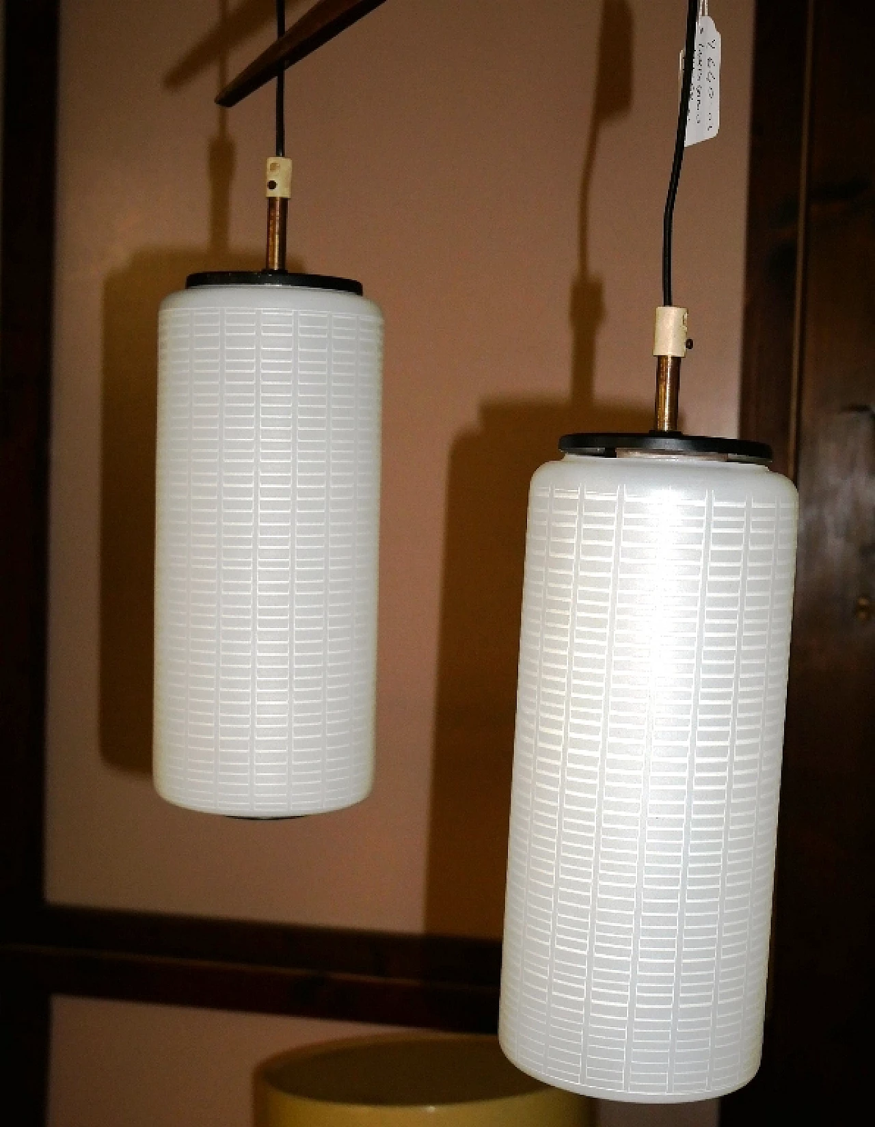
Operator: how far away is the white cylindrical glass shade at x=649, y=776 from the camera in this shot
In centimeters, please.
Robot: 74.9 cm, roughly.
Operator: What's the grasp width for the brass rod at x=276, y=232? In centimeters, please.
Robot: roughly 0.8 cm
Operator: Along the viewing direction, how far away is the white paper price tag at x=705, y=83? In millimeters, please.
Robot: Depth: 908 mm.
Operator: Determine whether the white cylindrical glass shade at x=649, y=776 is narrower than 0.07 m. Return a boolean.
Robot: false
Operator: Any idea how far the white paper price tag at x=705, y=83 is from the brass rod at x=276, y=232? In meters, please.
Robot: 0.212 m or so.
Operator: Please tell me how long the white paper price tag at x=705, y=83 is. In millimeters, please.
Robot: Estimated 63 mm.
